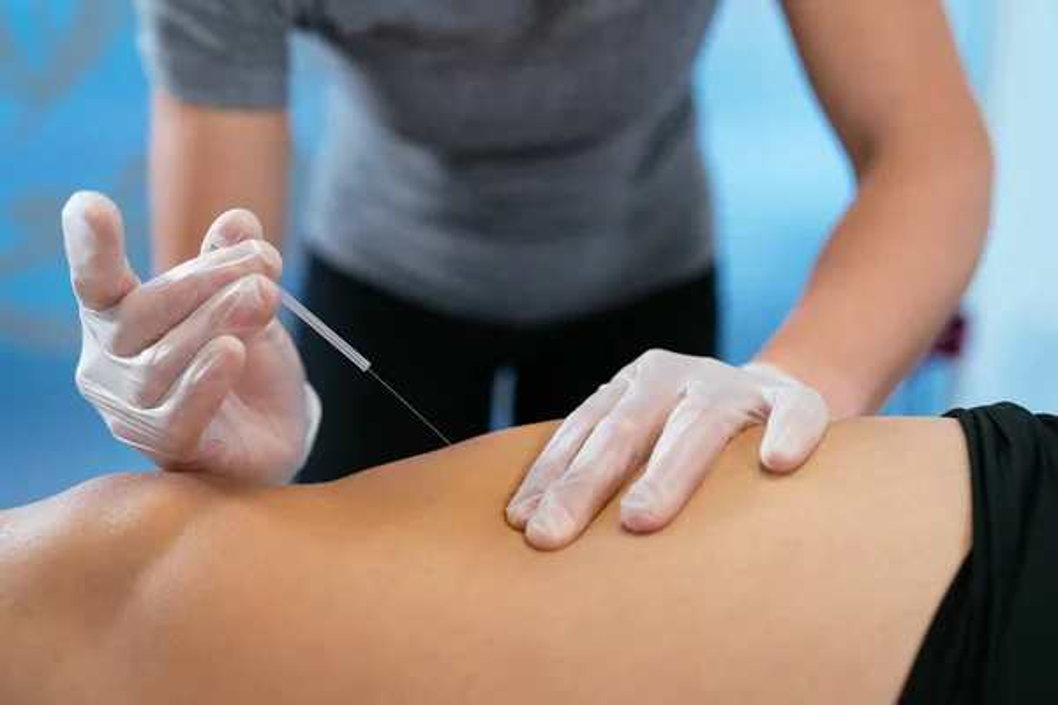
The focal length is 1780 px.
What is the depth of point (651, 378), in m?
0.991
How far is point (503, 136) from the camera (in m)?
1.214
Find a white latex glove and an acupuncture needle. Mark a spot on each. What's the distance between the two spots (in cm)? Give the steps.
White latex glove: pixel (663, 436), depth ~ 93.6 cm
Acupuncture needle: pixel (348, 351), depth ~ 97.0 cm
Gap across the image ~ 17.5 cm
Depth gap = 97.0 - 93.6 = 3.4 cm
Total distance = sqrt(gap across the image**2 + depth gap**2) = sqrt(17.5**2 + 3.4**2) = 17.8 cm
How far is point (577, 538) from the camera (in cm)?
90.3
